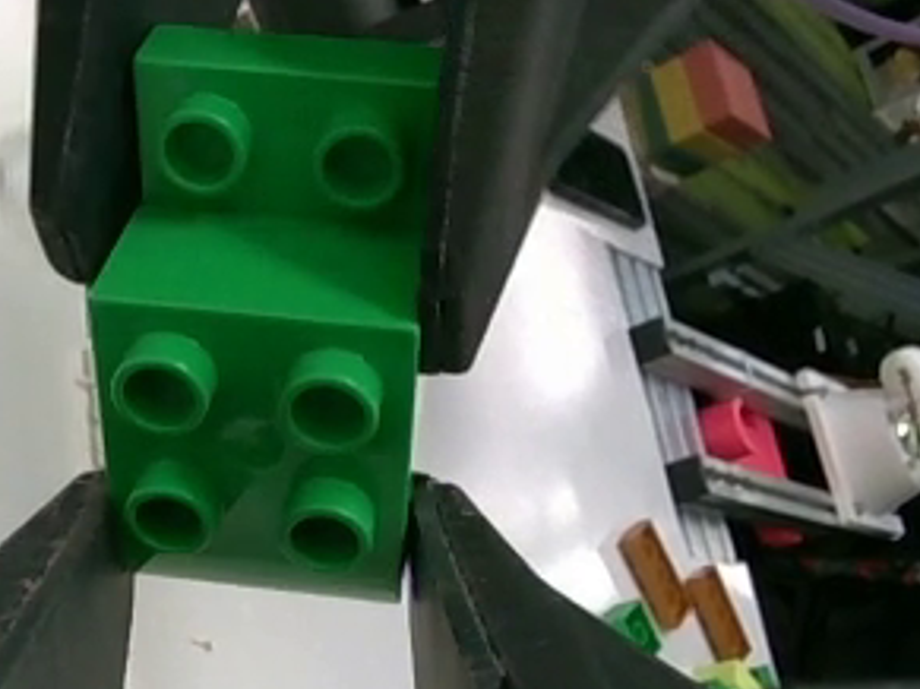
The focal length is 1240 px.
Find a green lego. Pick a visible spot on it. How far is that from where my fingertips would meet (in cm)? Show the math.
Where the fingertips would meet: pixel (268, 506), depth ≈ 14.9 cm
Green lego: pixel (254, 304), depth ≈ 11.7 cm
Forward = object depth - fingertip depth = 11.7 - 14.9 = -3.2 cm
Right of the fingertips ≈ 0.0 cm
Down from the fingertips ≈ -2.3 cm
Distance = √(forward² + right² + down²) = √((-3.2)² + 0.0² + (-2.3)²) = 3.9 cm
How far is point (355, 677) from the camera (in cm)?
54.0
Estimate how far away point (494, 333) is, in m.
0.75
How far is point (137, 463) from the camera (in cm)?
12.7
